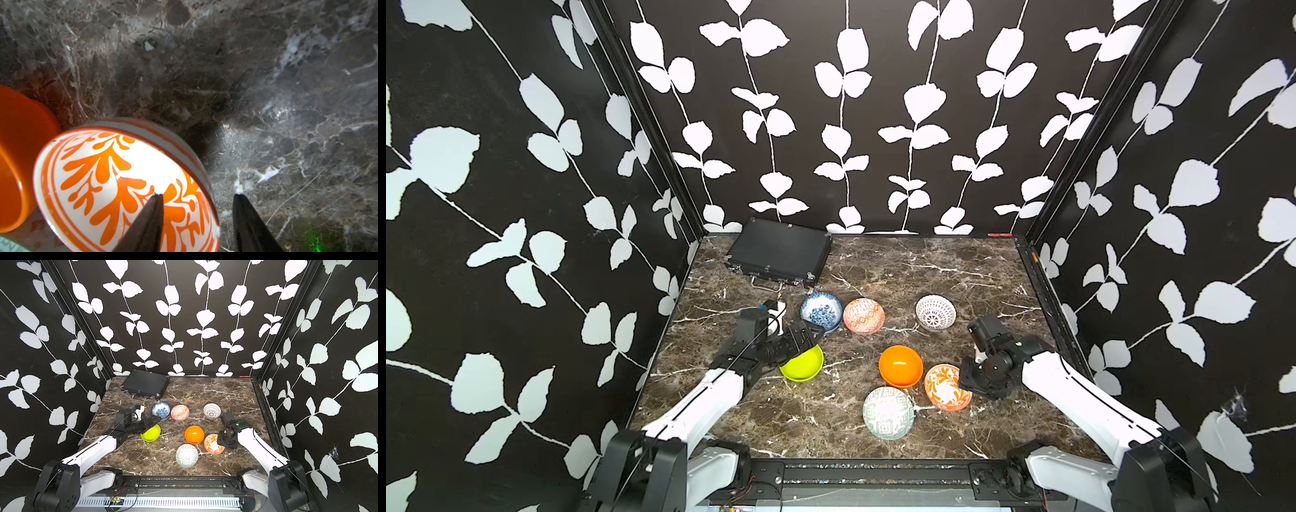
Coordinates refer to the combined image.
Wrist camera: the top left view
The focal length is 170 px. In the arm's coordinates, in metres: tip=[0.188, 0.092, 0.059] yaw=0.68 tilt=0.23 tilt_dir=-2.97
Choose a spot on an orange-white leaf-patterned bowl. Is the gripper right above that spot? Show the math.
Orange-white leaf-patterned bowl: at (118, 184)
Spot straight below the gripper: (209, 144)
Offset right in the picture ~ -0.075 m
Offset up in the picture ~ -0.032 m
Picture right, in the arm's axes = (cos(yaw), sin(yaw)) = (cos(0.68), sin(0.68)) = (0.778, 0.629)
Picture up, in the arm's axes = (-sin(yaw), cos(yaw)) = (-0.629, 0.778)
Move = offset right * picture right + offset up * picture up = -0.075 * (0.778, 0.629) + (-0.032) * (-0.629, 0.778) = (-0.038, -0.072) m
Target = tip + move = (0.188, 0.092) + (-0.038, -0.072) = (0.150, 0.020) m
Length of the move = sqrt((-0.038)**2 + (-0.072)**2) = 0.081 m
Lined up (within 0.02 m)? 0.081 >= 0.02, so no
